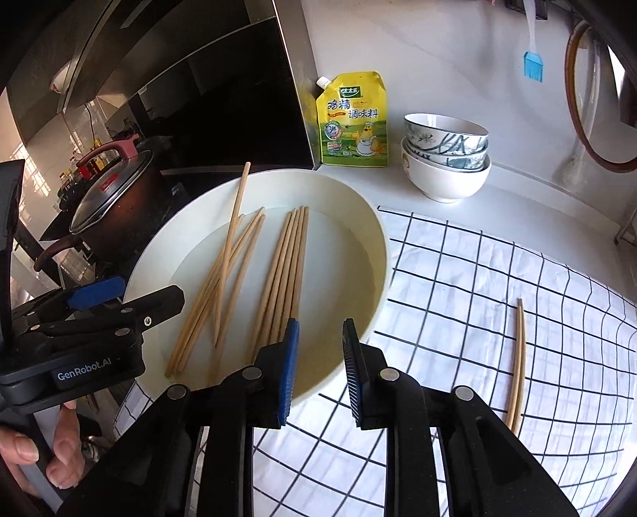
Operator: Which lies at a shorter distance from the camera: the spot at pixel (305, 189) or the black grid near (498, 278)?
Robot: the black grid near (498, 278)
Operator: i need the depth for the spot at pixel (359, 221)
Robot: 25.5 cm
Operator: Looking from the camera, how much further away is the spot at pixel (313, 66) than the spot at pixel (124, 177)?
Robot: 6.9 cm
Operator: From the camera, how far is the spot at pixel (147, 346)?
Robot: 21.2 cm
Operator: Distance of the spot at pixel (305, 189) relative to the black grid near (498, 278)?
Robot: 26.1 cm
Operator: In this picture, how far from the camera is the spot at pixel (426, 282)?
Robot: 25.2 cm
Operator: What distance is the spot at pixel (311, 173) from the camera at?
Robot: 27.2 cm
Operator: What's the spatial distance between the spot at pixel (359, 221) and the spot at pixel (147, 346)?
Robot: 27.1 cm
